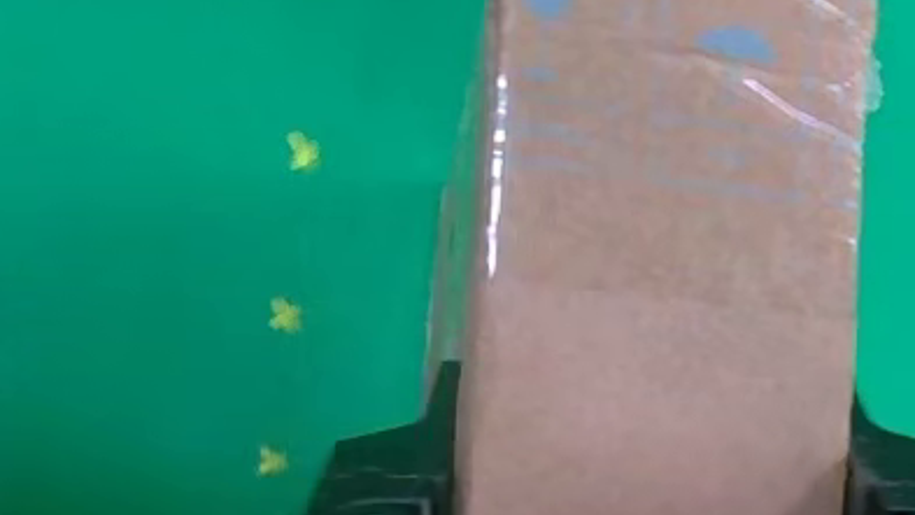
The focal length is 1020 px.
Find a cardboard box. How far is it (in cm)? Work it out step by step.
Location: (662, 273)
Endpoints: (467, 321), (853, 340)
Apparent size = √((853 − 467)² + (340 − 321)²) = 386 px
Physical size ≈ 5.0 cm
Depth = focal length × physical size / apparent size = 1020 × 5.0 / 386 = 13.2 cm
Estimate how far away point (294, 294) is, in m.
0.37
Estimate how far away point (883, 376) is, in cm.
37.8
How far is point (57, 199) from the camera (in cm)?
36.2
